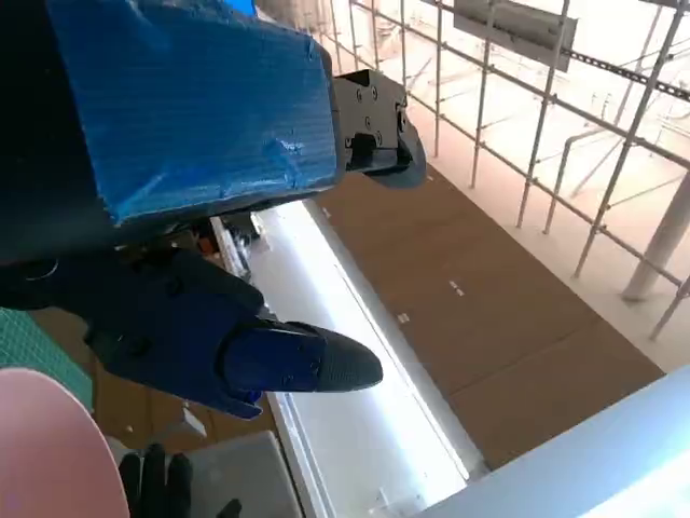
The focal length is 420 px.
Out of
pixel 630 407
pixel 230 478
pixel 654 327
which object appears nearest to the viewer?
pixel 630 407

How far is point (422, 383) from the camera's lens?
191.9cm

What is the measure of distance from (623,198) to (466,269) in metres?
1.011

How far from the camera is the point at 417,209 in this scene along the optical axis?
8.713 ft

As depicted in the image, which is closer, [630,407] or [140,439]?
[630,407]

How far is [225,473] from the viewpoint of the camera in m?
1.477

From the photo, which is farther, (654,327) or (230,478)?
(654,327)

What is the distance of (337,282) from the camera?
2.652 metres

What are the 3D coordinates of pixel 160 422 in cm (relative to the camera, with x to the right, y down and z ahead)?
(-82.6, 72.3, 189.0)

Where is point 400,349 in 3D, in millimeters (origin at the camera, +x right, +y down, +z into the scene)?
(278, 428, 2073)

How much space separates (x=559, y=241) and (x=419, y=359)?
1299 millimetres

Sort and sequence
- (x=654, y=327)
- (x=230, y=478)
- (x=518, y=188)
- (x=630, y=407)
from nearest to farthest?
(x=630, y=407) < (x=230, y=478) < (x=654, y=327) < (x=518, y=188)

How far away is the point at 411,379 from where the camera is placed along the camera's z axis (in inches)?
76.52

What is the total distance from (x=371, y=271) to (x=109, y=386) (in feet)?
4.784

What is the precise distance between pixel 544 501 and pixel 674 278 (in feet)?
5.660

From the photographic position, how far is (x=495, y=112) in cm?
300.5

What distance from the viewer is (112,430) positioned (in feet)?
6.164

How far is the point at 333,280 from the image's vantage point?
268.6 centimetres

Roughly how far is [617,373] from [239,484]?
1499 millimetres

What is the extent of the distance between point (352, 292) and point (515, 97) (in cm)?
174.3

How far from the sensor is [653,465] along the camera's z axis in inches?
35.89

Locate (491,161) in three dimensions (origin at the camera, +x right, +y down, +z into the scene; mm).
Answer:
(1079, -733, 3085)

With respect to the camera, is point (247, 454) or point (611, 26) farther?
point (611, 26)
